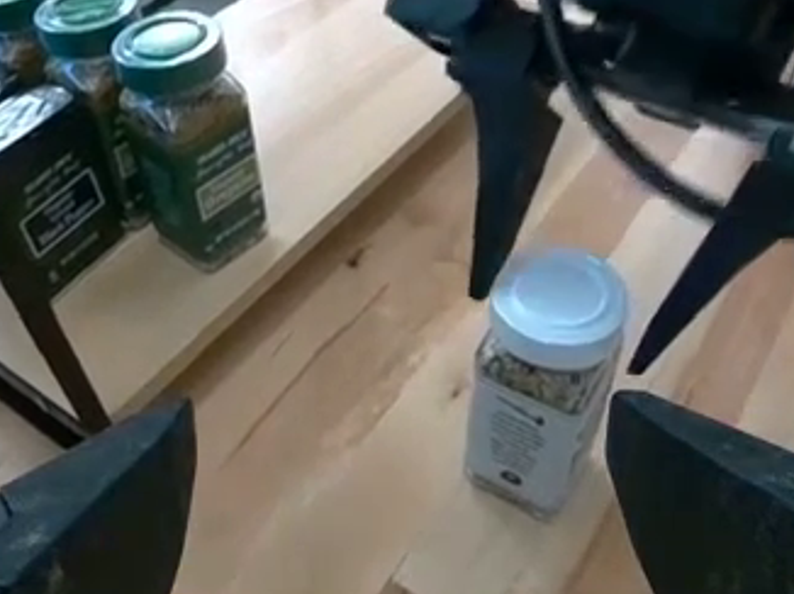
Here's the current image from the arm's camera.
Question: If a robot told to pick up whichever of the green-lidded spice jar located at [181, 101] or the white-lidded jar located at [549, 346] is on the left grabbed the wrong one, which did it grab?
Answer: the white-lidded jar

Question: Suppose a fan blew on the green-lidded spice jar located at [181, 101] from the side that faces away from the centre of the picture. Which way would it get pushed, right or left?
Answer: right

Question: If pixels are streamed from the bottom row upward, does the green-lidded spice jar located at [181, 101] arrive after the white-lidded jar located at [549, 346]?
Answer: yes

